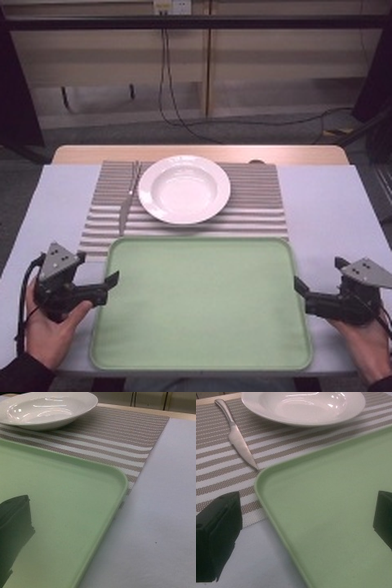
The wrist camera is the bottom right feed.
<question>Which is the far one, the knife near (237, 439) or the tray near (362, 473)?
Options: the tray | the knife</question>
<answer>the knife</answer>
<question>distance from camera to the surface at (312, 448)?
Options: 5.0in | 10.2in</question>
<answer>10.2in</answer>
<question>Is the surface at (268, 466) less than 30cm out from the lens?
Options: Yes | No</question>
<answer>Yes</answer>
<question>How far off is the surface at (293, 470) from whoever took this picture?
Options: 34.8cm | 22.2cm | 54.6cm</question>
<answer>22.2cm</answer>
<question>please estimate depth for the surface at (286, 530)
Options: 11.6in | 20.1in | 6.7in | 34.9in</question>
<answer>6.7in</answer>
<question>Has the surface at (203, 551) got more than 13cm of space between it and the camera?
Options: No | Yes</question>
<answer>No</answer>
